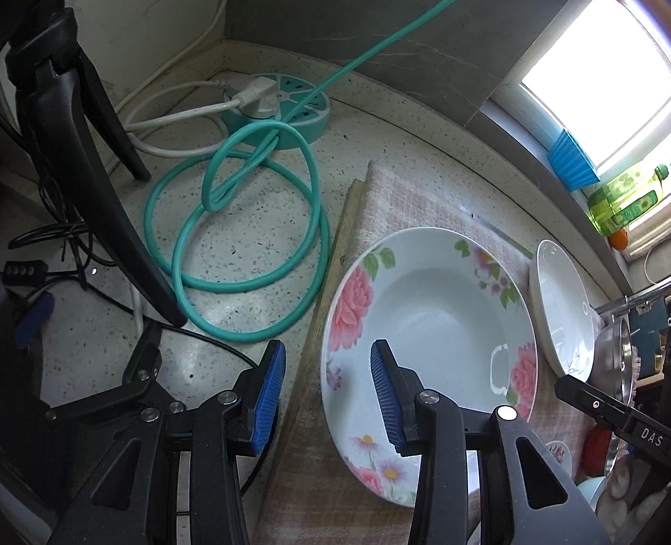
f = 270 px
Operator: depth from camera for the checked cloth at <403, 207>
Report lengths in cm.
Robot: 21.1 centimetres, roughly.
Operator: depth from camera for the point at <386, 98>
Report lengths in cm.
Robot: 28.3 centimetres, roughly.
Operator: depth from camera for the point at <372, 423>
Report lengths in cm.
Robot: 12.2 centimetres, roughly.
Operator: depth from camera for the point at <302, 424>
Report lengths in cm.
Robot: 12.6 centimetres, roughly.
